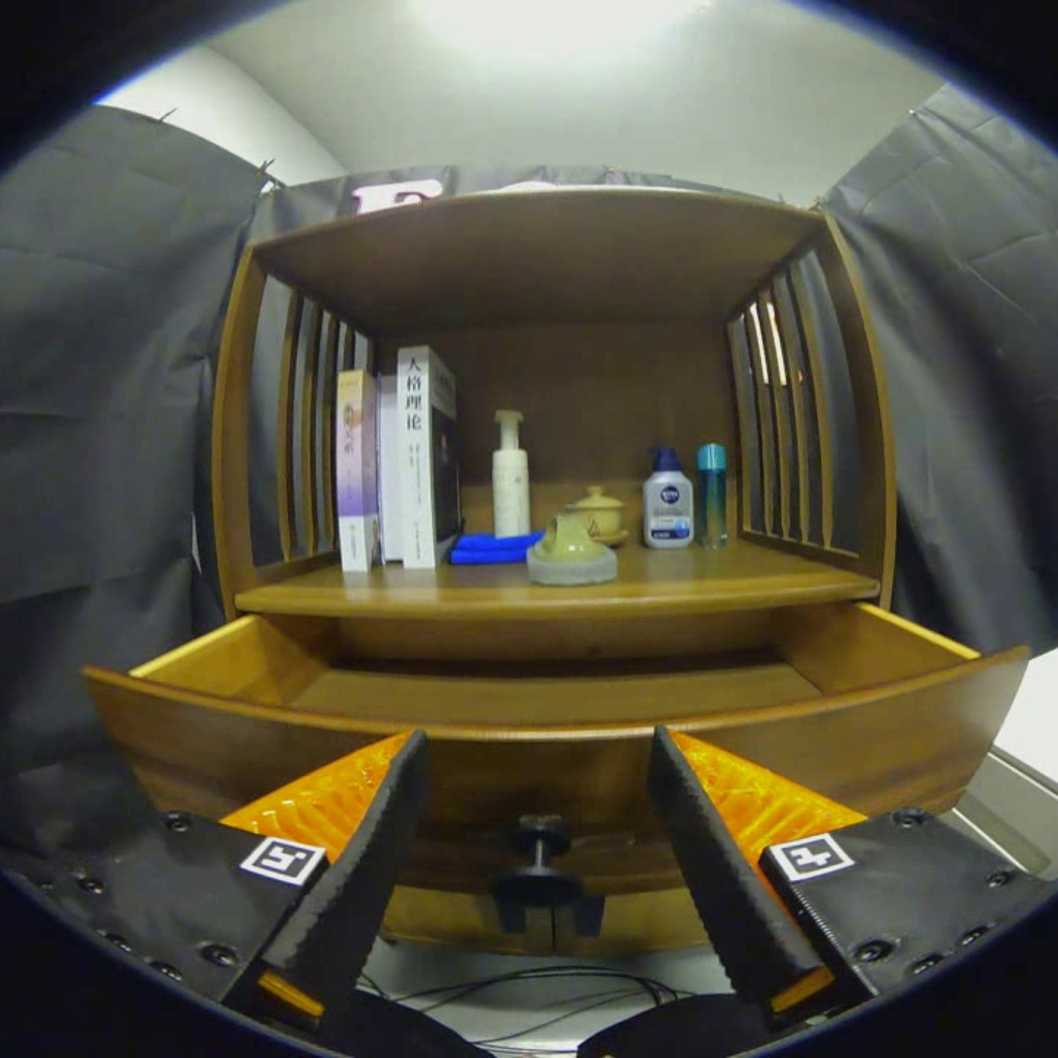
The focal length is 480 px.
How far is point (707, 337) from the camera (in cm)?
62.6
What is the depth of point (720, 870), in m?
0.07
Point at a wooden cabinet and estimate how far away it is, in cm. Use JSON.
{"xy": [556, 265], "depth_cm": 44.3}
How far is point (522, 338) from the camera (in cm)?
64.3
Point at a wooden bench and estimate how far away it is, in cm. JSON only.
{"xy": [770, 587], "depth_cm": 33.6}
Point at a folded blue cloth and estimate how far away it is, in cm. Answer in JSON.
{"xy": [492, 548], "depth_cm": 51.8}
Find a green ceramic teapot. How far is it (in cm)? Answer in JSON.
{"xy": [573, 548], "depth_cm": 38.6}
